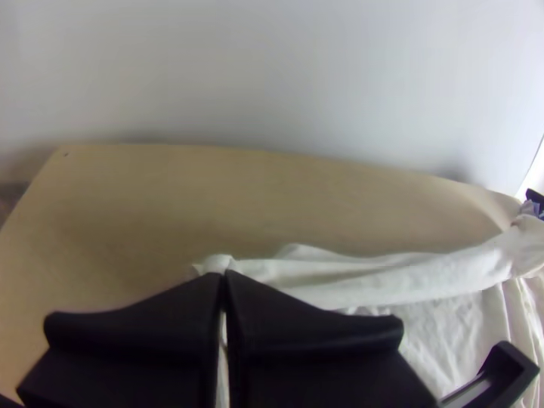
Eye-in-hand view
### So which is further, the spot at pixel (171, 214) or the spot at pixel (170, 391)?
The spot at pixel (171, 214).

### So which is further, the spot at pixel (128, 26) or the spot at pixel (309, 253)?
The spot at pixel (128, 26).

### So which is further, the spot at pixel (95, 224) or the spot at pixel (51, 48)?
The spot at pixel (51, 48).

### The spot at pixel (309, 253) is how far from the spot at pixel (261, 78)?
~12.4 inches.

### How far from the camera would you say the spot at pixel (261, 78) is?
~15.7 inches.

